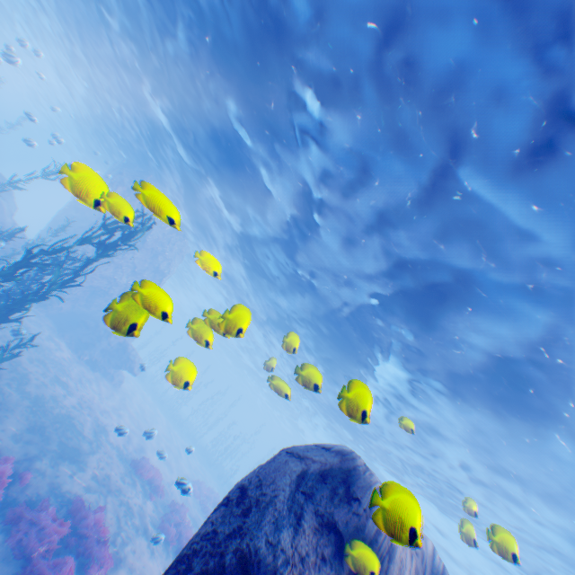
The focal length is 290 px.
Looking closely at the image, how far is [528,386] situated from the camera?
367 inches

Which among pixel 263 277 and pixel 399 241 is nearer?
pixel 399 241

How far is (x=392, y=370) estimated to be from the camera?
1498 cm

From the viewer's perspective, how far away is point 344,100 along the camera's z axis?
809 centimetres

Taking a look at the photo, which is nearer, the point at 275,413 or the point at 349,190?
the point at 349,190

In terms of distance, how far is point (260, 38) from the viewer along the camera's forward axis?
8.87 metres

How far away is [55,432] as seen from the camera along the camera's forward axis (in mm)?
12172

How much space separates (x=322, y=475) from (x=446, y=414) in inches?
478

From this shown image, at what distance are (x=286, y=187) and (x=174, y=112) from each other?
8.53 metres

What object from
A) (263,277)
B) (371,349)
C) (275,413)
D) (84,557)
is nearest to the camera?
(84,557)

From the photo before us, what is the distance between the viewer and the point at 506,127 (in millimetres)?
5898

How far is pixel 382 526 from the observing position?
2428 millimetres

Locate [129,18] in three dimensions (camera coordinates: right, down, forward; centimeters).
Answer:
(-731, -1247, 1333)

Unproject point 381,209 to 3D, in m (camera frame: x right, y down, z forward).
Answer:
(3.07, -2.54, 9.41)

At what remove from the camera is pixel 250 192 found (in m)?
14.7

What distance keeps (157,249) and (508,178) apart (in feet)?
86.4

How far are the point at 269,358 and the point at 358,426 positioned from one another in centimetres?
1863

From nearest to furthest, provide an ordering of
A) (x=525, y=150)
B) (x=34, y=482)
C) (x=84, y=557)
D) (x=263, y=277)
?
(x=525, y=150) → (x=84, y=557) → (x=34, y=482) → (x=263, y=277)

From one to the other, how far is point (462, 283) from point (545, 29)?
5914 millimetres

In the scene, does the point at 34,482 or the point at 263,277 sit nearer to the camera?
the point at 34,482

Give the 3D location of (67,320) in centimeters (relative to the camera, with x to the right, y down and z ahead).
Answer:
(-1773, 265, 2320)

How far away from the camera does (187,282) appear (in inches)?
1703

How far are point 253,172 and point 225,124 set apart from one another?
2.29 m
